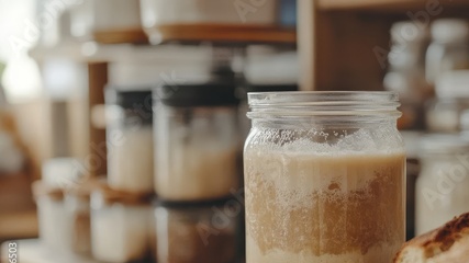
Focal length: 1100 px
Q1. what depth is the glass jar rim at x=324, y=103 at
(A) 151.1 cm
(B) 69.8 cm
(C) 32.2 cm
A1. (B)

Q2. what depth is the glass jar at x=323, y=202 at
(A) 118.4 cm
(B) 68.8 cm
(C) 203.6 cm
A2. (B)

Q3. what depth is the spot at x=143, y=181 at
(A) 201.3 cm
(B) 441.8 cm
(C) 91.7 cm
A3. (C)

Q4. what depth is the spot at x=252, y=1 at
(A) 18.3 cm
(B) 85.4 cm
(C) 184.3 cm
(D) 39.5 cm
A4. (B)

